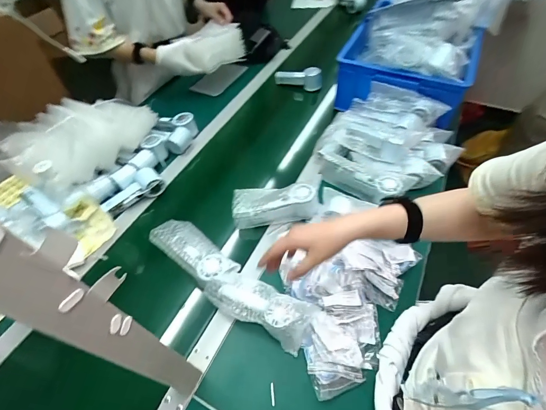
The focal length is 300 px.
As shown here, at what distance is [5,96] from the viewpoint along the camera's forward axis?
1.450m

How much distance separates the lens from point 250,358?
527 mm

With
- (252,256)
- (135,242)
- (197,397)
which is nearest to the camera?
(197,397)

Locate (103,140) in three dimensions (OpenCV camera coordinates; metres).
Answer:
(-0.433, -0.165, 0.771)

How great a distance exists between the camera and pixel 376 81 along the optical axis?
795 millimetres

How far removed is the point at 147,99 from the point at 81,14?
28.4cm

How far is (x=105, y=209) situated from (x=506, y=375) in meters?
0.778

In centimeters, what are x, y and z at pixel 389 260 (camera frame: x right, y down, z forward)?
(23.6, 11.3, 60.8)

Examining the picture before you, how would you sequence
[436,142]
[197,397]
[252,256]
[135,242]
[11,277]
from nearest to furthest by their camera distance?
[11,277] < [197,397] < [252,256] < [436,142] < [135,242]

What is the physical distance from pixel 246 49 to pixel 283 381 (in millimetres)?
1003

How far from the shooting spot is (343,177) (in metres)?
0.723

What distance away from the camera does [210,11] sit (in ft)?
3.365

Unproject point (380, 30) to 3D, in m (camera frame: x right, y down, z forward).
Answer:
(0.301, -0.488, 0.844)

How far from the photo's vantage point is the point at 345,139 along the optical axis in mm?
767

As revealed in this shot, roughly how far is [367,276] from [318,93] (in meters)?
0.687

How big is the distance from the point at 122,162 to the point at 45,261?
686mm

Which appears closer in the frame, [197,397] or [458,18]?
[197,397]

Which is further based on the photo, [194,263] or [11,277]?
[194,263]

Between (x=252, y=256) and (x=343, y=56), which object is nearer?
(x=252, y=256)

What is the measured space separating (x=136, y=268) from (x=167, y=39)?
2.391ft

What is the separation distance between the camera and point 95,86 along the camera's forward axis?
1.388m

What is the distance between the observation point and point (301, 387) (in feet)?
1.668

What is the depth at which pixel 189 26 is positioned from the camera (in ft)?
3.358
